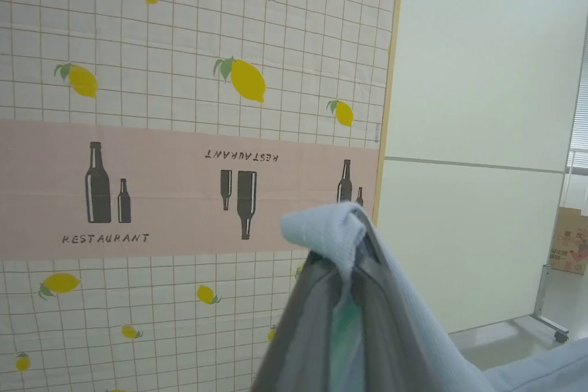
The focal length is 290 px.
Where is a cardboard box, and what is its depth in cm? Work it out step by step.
Position in the image: (568, 254)
Edge pixels: (566, 270), (579, 209)
Apparent size = sqrt((579 - 566)^2 + (270 - 209)^2) = 62 px
Actual size: about 55.1 cm
Distance from the camera = focal length * actual size / apparent size = 290 * 55.1 / 62 = 257.7 cm
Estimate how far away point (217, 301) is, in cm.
75.2
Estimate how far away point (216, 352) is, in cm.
77.8
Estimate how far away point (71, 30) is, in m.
0.539
